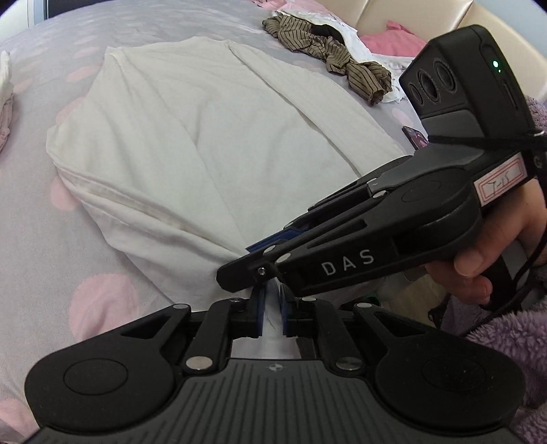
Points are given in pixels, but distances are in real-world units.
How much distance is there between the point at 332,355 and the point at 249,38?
0.752 meters

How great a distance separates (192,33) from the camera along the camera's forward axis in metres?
0.504

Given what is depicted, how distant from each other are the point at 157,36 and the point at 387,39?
802 millimetres

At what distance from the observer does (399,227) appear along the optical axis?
0.287 feet

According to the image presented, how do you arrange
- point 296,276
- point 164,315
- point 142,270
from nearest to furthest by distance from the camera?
point 164,315 < point 296,276 < point 142,270

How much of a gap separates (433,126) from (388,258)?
0.320 feet

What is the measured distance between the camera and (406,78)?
0.125 meters

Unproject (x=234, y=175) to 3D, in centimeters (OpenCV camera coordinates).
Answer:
(-4.4, -5.8, 27.1)

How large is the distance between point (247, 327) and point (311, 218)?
0.280 ft

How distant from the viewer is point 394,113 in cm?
51.3

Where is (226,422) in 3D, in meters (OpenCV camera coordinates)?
(-0.010, 0.042, 0.043)

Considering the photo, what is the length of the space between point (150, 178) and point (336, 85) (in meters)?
0.408

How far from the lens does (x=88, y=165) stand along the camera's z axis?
0.725 ft

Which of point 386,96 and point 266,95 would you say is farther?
point 386,96

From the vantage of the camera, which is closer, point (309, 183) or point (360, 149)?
point (309, 183)

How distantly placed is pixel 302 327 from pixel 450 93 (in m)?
0.132

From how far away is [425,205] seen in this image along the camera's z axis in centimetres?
8.3

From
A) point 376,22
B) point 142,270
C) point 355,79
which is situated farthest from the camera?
point 376,22

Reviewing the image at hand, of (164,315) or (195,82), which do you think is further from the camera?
(195,82)

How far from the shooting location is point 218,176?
26.4 centimetres

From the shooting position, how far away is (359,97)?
49.6 cm

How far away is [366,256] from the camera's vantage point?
0.099m

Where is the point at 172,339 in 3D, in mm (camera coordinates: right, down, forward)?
(-32, 35, 71)
